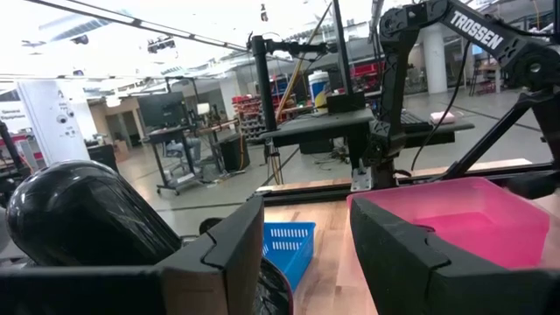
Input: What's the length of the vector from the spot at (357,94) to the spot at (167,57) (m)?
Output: 4.501 m
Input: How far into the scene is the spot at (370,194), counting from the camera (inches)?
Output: 22.2 in
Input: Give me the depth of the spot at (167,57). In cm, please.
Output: 482.2 cm
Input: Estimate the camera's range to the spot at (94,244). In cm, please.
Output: 14.1 cm
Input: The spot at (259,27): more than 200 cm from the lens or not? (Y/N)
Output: Y
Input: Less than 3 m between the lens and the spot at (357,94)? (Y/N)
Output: Y
